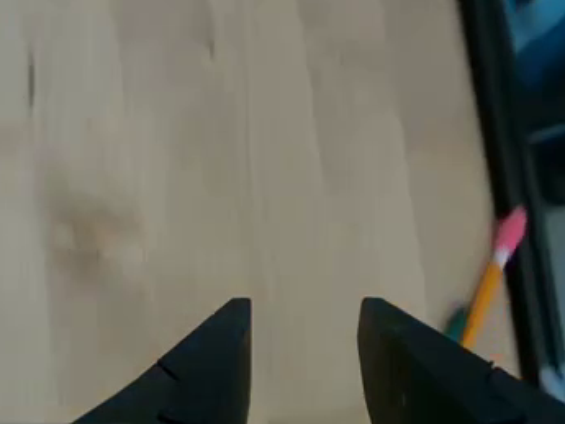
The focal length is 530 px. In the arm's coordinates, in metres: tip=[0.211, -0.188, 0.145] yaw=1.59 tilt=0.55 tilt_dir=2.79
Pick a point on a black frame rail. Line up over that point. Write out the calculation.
Black frame rail: pixel (500, 146)
Going straight down, the gripper lands at: (213, 322)
Gap right in the image ≈ 0.158 m
Gap up in the image ≈ 0.096 m
Image right, in the arm's axes = (cos(yaw), sin(yaw)) = (cos(1.59), sin(1.59)) = (-0.019, 1.000)
Image up, in the arm's axes = (-sin(yaw), cos(yaw)) = (-1.000, -0.019)
Move = gap right × image right + gap up × image up = 0.158 × (-0.019, 1.000) + 0.096 × (-1.000, -0.019) = (-0.099, 0.156) m
New position = tip + move = (0.211, -0.188) + (-0.099, 0.156) = (0.112, -0.032) m
Length of the move = √((-0.099)² + 0.156²) = 0.185 m
Lined up to begin with (within 0.02 m)? 0.185 ≥ 0.02, so no
